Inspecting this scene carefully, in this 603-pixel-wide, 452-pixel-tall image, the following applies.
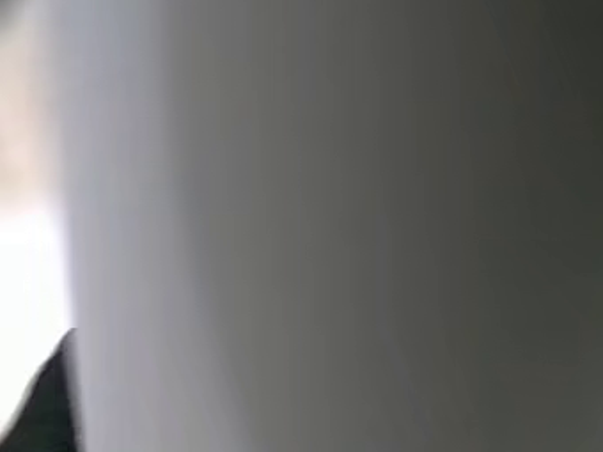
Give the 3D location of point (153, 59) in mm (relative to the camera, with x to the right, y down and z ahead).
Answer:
(-12, -13, 57)

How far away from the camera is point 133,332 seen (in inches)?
2.47

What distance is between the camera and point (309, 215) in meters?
0.056

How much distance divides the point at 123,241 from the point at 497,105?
32mm

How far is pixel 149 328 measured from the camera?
0.062m

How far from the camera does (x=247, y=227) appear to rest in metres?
0.057

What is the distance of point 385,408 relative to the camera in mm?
58

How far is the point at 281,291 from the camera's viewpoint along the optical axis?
5.7cm

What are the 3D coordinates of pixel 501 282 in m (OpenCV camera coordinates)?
(0.015, 0.004, 0.056)

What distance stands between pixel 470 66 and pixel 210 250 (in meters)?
0.024

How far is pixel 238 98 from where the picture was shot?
56 millimetres

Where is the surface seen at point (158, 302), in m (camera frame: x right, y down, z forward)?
(-0.012, 0.007, 0.061)

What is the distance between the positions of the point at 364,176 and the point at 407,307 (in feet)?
0.036

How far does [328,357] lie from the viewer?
0.057 m

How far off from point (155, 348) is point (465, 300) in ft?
0.087

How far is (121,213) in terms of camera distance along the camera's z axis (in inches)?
2.40
